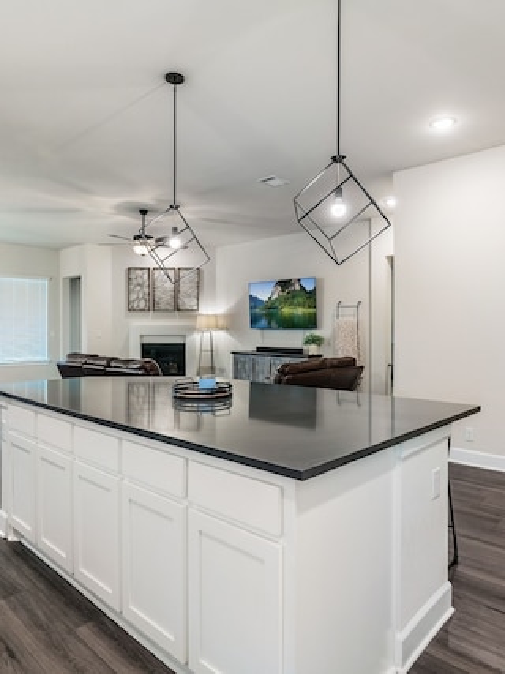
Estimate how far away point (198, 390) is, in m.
2.549
